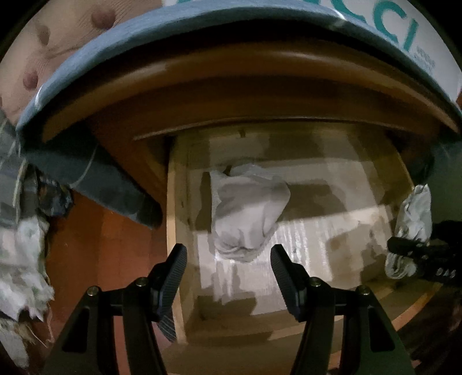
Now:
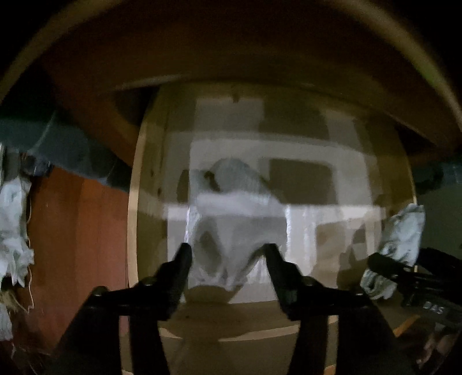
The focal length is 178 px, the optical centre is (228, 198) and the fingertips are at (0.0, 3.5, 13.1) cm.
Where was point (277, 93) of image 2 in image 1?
[276, 124]
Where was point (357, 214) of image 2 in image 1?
[365, 216]
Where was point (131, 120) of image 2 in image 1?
[160, 161]
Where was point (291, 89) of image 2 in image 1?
[288, 122]
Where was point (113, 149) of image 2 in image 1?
[144, 186]
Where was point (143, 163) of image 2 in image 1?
[175, 195]
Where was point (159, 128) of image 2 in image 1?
[182, 167]
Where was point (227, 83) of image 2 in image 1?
[235, 125]
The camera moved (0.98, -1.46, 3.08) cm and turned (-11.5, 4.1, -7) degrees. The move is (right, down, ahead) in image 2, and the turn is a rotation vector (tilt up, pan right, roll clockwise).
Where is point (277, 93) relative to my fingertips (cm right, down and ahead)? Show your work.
Same point in image 1: (276, 124)
Lens distortion: too large to triangulate
Estimated depth ≈ 20.7 cm
Right of the camera ≈ 6.7 cm
Down from the camera ≈ -14.6 cm
From the fingertips = (right, down, depth) − fingertips = (6.7, -14.6, 20.7) − (0.0, 3.5, 13.1) = (6.7, -18.1, 7.6) cm
Would closing now pinch that exact spot? no
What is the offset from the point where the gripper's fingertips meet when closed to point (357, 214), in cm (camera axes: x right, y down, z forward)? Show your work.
Same point in image 1: (365, 216)
Lens distortion: too large to triangulate
Estimated depth ≈ 20.3 cm
Right of the camera ≈ 18.3 cm
Down from the camera ≈ 2.2 cm
From the fingertips = (right, down, depth) − fingertips = (18.3, 2.2, 20.3) − (0.0, 3.5, 13.1) = (18.3, -1.3, 7.2) cm
Would closing now pinch that exact spot? no
